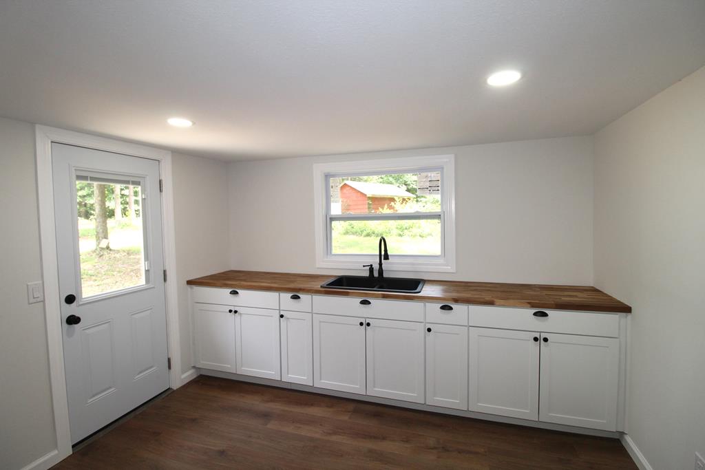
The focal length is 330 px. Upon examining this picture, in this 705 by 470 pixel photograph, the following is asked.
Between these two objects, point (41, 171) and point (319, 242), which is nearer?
point (41, 171)

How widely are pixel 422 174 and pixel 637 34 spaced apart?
2065mm

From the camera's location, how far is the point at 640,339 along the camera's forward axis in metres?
2.04

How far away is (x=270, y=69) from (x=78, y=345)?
2.37 metres

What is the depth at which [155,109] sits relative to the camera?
188cm

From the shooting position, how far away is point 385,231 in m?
3.38

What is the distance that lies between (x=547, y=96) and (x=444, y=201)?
141cm

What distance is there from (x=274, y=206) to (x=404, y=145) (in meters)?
1.57

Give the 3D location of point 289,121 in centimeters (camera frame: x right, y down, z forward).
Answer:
(-41, -74, 216)

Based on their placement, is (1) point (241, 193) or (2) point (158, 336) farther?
(1) point (241, 193)

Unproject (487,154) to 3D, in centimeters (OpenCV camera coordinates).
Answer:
(121, -72, 296)

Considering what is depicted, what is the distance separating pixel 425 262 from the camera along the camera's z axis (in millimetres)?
3180

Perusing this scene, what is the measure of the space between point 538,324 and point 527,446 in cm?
82

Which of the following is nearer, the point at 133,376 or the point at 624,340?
the point at 624,340

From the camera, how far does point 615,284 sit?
234 centimetres

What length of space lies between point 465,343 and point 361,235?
1462mm

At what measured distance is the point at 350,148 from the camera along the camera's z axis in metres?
3.07

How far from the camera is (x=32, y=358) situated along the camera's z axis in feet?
6.82

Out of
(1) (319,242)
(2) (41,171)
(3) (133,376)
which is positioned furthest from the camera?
(1) (319,242)

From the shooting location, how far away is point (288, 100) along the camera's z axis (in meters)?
1.77

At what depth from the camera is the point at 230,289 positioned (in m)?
3.11

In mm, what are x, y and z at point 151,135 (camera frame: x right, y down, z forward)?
(-1501, -741, 2479)

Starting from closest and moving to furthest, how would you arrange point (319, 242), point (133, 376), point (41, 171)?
point (41, 171), point (133, 376), point (319, 242)
